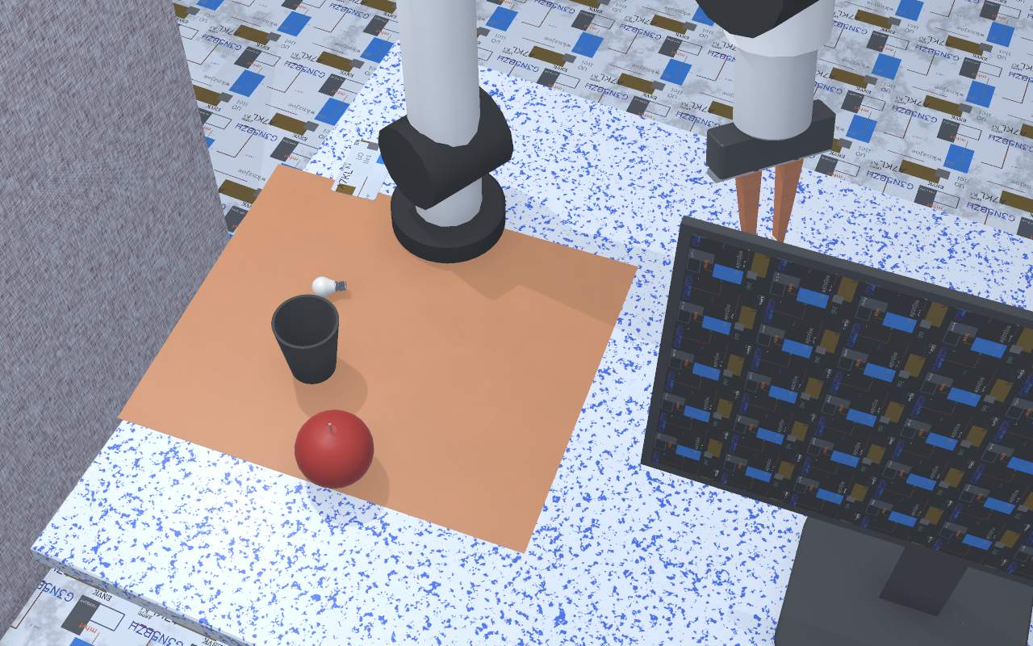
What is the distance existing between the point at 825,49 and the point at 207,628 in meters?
1.98

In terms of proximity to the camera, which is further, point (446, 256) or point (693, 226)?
point (446, 256)

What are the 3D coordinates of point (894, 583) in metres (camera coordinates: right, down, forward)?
(0.345, 0.237, 1.251)

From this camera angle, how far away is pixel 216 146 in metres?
2.63

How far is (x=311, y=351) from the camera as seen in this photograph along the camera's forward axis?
4.474 feet

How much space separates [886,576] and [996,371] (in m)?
0.37

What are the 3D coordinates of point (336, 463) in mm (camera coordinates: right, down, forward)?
(-171, 134, 1302)

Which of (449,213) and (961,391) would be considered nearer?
(961,391)

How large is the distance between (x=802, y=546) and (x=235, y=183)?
1568 mm

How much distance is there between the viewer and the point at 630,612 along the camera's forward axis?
4.196ft

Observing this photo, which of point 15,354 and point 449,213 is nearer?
point 449,213

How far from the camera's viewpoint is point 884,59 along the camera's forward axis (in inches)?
110.08

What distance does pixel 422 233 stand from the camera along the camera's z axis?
1502 millimetres

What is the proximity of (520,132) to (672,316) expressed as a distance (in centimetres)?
65.0

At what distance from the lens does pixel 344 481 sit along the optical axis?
131.7 centimetres

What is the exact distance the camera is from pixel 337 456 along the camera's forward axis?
130.1 cm

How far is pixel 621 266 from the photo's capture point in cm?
152.4
